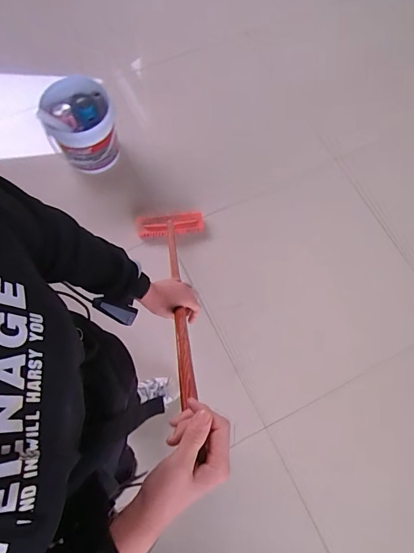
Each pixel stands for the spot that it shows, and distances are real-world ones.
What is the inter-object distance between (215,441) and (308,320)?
115.0cm

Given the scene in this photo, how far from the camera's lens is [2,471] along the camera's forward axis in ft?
0.84

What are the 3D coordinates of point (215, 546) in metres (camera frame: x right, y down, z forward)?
(0.031, 1.034, 1.482)

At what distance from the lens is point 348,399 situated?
1672mm

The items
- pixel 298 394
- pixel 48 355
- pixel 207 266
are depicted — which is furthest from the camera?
pixel 207 266

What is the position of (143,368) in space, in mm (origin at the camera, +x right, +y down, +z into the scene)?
(-212, 309, 1294)

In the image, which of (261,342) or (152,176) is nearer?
(261,342)

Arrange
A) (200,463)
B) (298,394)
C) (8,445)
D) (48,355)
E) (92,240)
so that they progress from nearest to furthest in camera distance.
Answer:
(8,445) → (48,355) → (200,463) → (92,240) → (298,394)

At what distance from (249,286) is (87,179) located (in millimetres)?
875

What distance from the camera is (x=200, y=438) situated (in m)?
0.36

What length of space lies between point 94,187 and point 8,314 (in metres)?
1.50

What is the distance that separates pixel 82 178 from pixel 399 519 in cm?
188.8

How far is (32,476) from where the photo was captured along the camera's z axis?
11.01 inches

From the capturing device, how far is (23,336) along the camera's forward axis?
302mm

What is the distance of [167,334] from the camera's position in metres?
1.54

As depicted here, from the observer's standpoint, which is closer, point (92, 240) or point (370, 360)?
point (92, 240)

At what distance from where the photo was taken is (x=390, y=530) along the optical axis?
147.0 cm

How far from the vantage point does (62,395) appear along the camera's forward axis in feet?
1.10

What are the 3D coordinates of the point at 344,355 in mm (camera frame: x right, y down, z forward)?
(501, 290, 1414)

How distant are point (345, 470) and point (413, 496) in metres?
0.27

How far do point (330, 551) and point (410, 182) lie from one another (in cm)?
140.2

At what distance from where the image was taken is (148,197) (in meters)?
1.67
